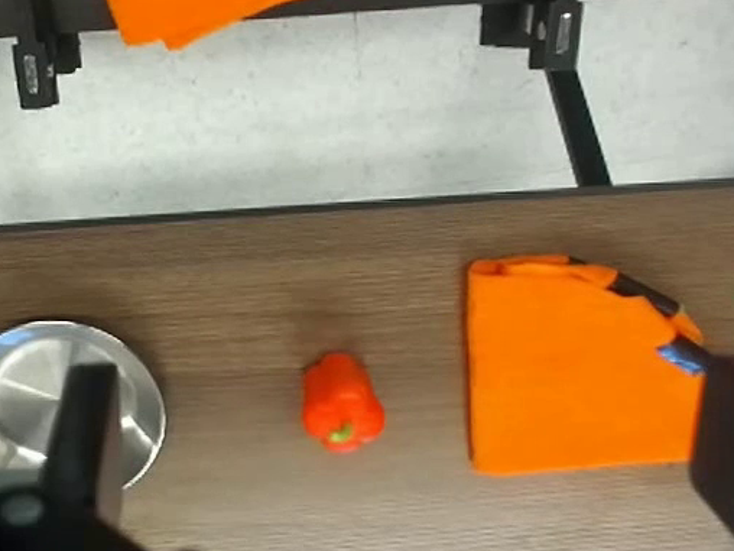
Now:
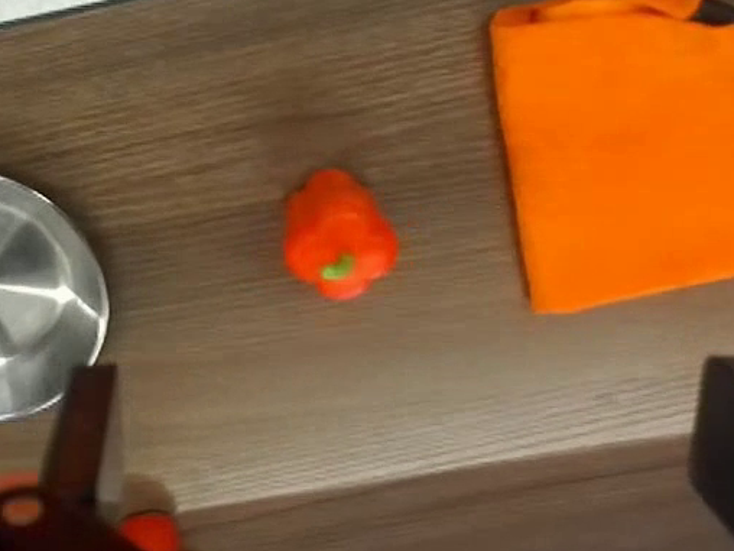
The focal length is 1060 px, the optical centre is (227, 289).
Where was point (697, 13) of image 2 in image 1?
[612, 285]
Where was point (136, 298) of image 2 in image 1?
[182, 425]
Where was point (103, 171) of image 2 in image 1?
[173, 332]
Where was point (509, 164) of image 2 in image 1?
[469, 364]
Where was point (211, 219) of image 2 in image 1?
[247, 375]
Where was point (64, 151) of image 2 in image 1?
[147, 315]
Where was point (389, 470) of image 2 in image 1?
out of view
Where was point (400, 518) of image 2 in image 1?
out of view
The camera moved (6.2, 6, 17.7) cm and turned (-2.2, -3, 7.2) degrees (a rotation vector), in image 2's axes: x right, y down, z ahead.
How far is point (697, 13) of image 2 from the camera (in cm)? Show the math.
Same point in image 1: (612, 285)
Lens distortion: small
With the camera's turn undone = (612, 285) rotated by (2.2, 3, -7.2) degrees = (670, 191)
Disparity in y = 191 − 13 = 178 px
Pixels from centre = 191 − 289 = -98 px
Depth = (focal length × move down − pixels from centre × move ahead) / disparity = (1060 × 6 − (-98) × 17.7) / 178 = (6360 − (-1734.6)) / 178 = 8094.6 / 178 = 45.5 cm
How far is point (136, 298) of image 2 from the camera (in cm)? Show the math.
Same point in image 1: (182, 425)
Lens distortion: small
With the camera's turn undone = (182, 425) rotated by (2.2, 3, -7.2) degrees = (252, 385)
Disparity in x = 252 − 136 = 116 px
Pixels from centre = 252 − 227 = 25 px
Depth = (focal length × move right − pixels from centre × move ahead) / disparity = (1060 × 6.2 − 25 × 17.7) / 116 = (6572 − 442.5) / 116 = 6129.5 / 116 = 52.8 cm
